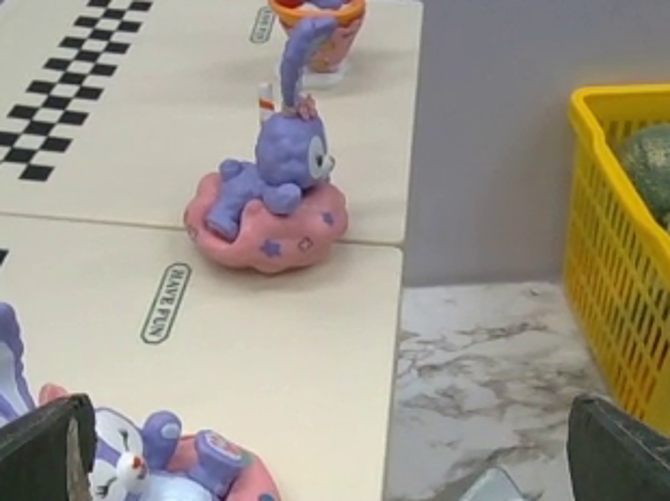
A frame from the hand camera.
How far apart, point to point, are the spot at (228,106) and the spot at (119,197)? Answer in centimeters.
Around 8.8 centimetres.
Which of the spot at (256,417) and the spot at (119,197) is at the front, depth-wise?
Looks like the spot at (256,417).
So which is further, the spot at (228,106) or the spot at (578,102)?
The spot at (578,102) is further away.
Tell me if the spot at (249,65) is farther away than the spot at (240,378).
yes
Is the spot at (364,463) in excess of 40 centimetres from the lens?
no
Please estimate how far the spot at (240,378) lies from the spot at (249,65). Answer in centimeters.
Looks like 23.1 centimetres.
